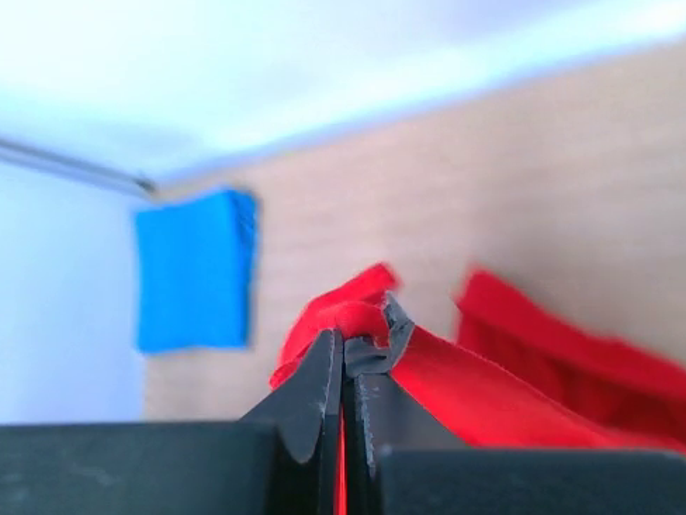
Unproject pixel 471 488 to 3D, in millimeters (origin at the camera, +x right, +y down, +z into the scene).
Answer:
(8, 14, 32)

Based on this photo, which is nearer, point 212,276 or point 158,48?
point 158,48

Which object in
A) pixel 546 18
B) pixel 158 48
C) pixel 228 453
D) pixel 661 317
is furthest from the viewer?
pixel 158 48

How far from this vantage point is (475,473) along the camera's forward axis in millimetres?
32

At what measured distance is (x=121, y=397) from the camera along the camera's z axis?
0.849 meters

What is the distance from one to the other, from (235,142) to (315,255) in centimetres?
22.9

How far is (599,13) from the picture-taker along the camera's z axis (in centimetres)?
46.7

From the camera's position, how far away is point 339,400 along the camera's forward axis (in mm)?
97

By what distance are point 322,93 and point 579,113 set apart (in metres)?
0.283

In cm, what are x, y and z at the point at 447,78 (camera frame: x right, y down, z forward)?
(10.5, -17.9, 55.4)

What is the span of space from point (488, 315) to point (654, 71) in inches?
9.32

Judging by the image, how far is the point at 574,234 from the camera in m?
0.456

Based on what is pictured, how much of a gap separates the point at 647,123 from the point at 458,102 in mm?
173

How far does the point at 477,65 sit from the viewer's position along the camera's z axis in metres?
0.536

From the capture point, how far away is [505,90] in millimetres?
511

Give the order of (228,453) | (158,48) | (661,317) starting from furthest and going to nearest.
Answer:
(158,48) → (661,317) → (228,453)

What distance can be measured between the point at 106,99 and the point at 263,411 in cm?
65.3

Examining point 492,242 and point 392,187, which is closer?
point 492,242

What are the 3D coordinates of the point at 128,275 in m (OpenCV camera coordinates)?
(-0.341, 0.029, 0.882)

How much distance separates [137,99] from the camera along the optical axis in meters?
0.648

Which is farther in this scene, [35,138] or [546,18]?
[35,138]

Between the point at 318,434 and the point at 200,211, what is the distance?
0.675 metres

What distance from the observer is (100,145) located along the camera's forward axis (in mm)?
795
